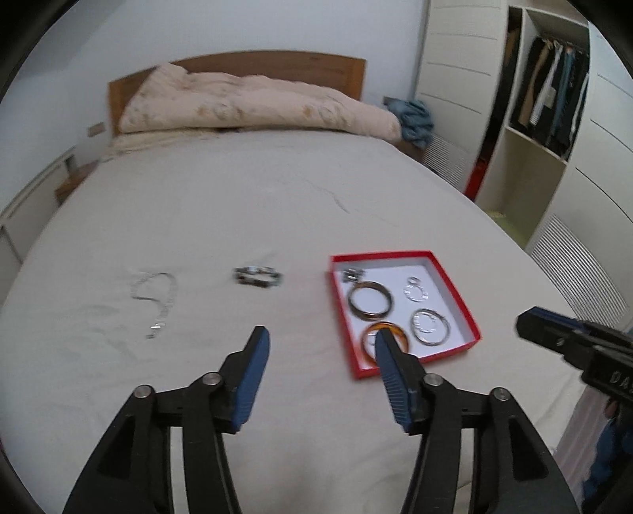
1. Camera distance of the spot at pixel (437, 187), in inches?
About 32.0 inches.
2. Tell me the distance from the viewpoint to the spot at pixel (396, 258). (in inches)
About 17.0 inches.
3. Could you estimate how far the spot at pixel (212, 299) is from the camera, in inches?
About 14.1 inches.
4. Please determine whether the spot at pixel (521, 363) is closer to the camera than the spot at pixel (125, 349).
No.
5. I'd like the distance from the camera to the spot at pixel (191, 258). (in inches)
About 16.4 inches.
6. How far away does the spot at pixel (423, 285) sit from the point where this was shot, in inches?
About 16.4 inches.
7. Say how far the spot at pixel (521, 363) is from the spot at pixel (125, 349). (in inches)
About 26.0 inches.
